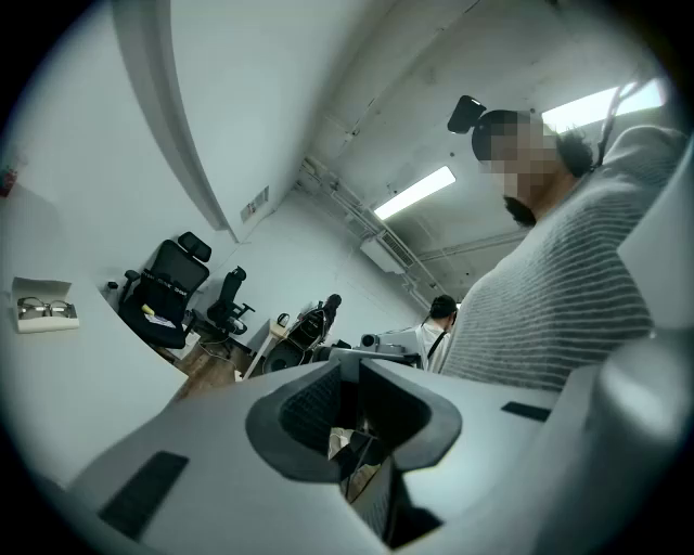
Estimate depth: the surface at column 412, row 273. I need it in feet. Number only.
Answer:
11.1
Ranking the surface at column 397, row 165 and the surface at column 282, row 308 by distance from the camera, which comes out farther?
Answer:
surface at column 282, row 308
the surface at column 225, row 184 vs the surface at column 300, row 254, which is further away
Answer:
surface at column 300, row 254
